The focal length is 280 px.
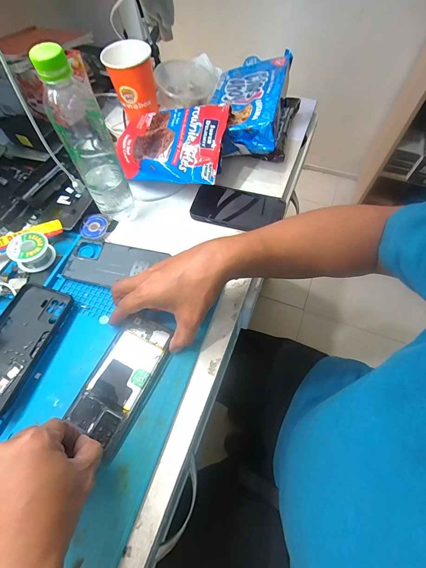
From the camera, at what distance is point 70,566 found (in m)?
0.268

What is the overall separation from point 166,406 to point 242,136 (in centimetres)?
42.2

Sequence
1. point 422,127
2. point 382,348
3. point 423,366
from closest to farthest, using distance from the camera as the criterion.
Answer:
point 423,366, point 422,127, point 382,348

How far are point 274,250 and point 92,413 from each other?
0.928 ft

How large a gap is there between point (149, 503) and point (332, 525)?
181 millimetres

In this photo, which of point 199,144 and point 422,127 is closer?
point 199,144

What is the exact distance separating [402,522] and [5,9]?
113.8cm

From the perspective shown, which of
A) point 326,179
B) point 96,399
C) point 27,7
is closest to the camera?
point 96,399

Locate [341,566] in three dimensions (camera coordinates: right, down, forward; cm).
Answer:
(10.9, 23.9, 23.4)

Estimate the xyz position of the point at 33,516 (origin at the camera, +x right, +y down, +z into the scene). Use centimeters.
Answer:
(-12.7, 16.5, 19.7)

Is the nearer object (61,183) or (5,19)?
(61,183)

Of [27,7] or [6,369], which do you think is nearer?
[6,369]

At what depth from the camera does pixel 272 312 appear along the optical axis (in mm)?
1156

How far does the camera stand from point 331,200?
1.605 m

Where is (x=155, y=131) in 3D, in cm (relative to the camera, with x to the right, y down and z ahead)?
(-9.9, -26.3, 47.7)

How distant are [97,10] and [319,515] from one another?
93.8 cm

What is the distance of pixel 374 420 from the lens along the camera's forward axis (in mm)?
269

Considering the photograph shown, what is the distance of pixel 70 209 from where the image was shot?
0.456m

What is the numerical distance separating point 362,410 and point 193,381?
0.187 meters

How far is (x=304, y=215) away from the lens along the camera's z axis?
344 mm

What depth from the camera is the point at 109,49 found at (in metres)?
0.481

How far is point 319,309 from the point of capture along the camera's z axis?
44.99 inches

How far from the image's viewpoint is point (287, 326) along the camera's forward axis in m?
1.163
